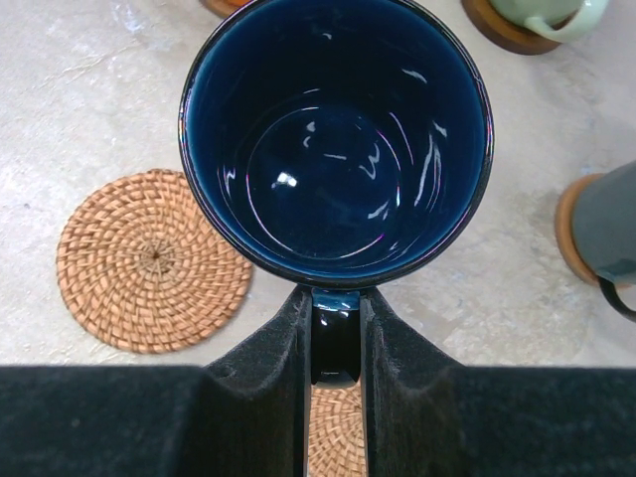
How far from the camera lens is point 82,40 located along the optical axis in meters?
0.272

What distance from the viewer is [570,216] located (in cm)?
30.6

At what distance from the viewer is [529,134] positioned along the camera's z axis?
32.1 centimetres

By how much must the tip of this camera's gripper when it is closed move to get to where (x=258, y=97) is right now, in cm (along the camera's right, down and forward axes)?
(-2.7, -6.7, 0.3)

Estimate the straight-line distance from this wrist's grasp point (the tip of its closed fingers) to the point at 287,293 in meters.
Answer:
0.125

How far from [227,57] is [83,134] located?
0.177 metres

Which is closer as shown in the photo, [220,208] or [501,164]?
[220,208]

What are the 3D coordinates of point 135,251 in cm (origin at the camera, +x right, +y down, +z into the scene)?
(-10.5, 0.8, 25.4)

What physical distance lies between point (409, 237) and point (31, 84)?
24.8cm

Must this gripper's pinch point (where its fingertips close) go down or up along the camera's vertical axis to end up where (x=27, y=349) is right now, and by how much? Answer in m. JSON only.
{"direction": "down", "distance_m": 0.043}

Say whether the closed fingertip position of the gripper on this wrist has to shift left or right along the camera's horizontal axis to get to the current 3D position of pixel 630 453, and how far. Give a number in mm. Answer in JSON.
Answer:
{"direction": "right", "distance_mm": 16}

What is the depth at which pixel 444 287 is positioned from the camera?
11.39 inches

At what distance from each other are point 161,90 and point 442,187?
0.206 m

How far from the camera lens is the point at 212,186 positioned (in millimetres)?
125

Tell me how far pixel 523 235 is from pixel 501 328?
7.0cm

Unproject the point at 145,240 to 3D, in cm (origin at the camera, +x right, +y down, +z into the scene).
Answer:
(-10.0, 0.2, 25.6)

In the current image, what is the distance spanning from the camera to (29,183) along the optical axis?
10.01 inches

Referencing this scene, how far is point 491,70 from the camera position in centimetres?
32.4

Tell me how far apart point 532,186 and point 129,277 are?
11.09 inches

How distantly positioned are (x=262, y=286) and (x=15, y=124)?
0.561 feet

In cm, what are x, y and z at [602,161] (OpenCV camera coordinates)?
(22.6, -6.1, 33.0)

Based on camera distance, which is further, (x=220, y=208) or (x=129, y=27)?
(x=129, y=27)

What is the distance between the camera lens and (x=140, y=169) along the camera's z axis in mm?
266

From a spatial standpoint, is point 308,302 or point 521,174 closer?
point 308,302

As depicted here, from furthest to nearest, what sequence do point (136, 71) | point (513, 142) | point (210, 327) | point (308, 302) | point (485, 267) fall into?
point (513, 142) → point (485, 267) → point (136, 71) → point (210, 327) → point (308, 302)

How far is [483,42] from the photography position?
12.86 inches

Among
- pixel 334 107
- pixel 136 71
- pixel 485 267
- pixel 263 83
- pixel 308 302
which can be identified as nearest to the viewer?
pixel 308 302
